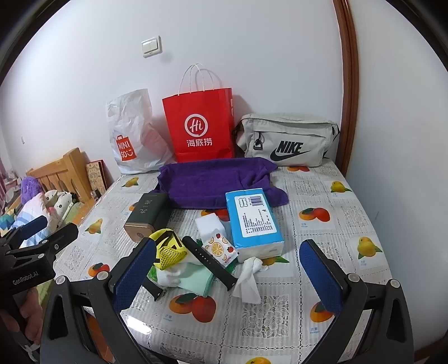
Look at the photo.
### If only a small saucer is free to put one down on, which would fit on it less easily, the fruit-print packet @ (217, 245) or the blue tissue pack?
the blue tissue pack

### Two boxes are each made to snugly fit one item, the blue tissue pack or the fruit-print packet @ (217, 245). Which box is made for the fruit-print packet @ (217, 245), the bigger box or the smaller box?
the smaller box

